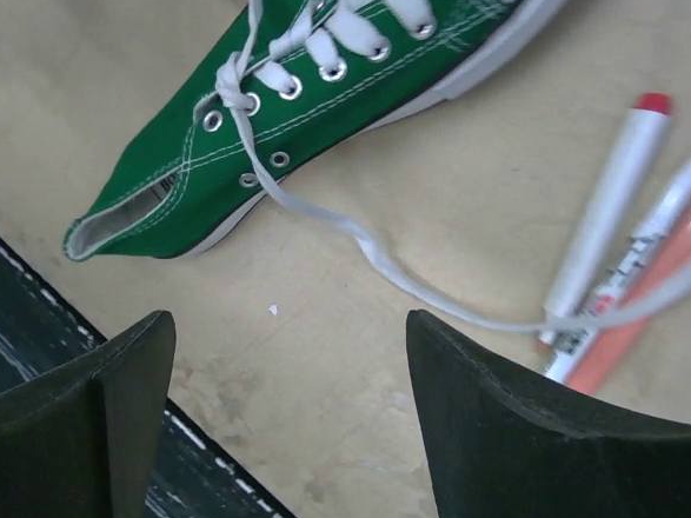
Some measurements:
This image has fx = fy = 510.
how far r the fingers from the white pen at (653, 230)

149 mm

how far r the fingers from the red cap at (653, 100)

161 mm

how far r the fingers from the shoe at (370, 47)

103 mm

